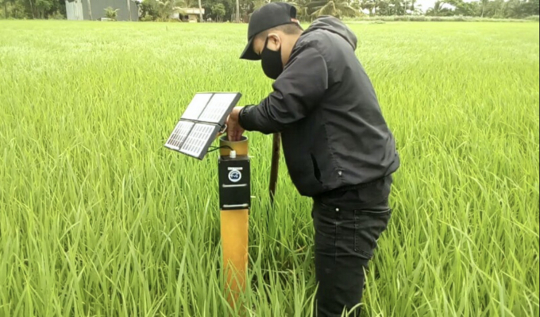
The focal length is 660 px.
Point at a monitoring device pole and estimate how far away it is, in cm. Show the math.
Location: (233, 214)
Opposite edges: (233, 142), (235, 307)
Span in the image = sqrt((235 - 233)^2 + (307 - 142)^2) = 165 px
Real span ≈ 62.8 cm
Distance from the camera = focal length * real span / span in the image = 660 * 62.8 / 165 = 251.2 cm
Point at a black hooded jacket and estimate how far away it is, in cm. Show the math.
Location: (325, 114)
Opposite edges: (306, 29), (343, 185)
Span in the image = sqrt((343 - 306)^2 + (185 - 29)^2) = 160 px
Real span ≈ 62.9 cm
Distance from the camera = focal length * real span / span in the image = 660 * 62.9 / 160 = 259.5 cm
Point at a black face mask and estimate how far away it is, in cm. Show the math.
Location: (271, 61)
Opposite edges: (266, 38), (275, 79)
Span in the image = sqrt((275 - 266)^2 + (79 - 38)^2) = 42 px
Real span ≈ 17.4 cm
Distance from the camera = focal length * real span / span in the image = 660 * 17.4 / 42 = 273.4 cm
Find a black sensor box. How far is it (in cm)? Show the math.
Location: (234, 183)
Opposite edges: (233, 158), (234, 209)
Span in the image = sqrt((234 - 233)^2 + (209 - 158)^2) = 51 px
Real span ≈ 19.0 cm
Distance from the camera = focal length * real span / span in the image = 660 * 19.0 / 51 = 245.9 cm
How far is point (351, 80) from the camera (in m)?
2.609
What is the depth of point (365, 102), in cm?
264.8
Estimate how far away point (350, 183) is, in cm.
256.2
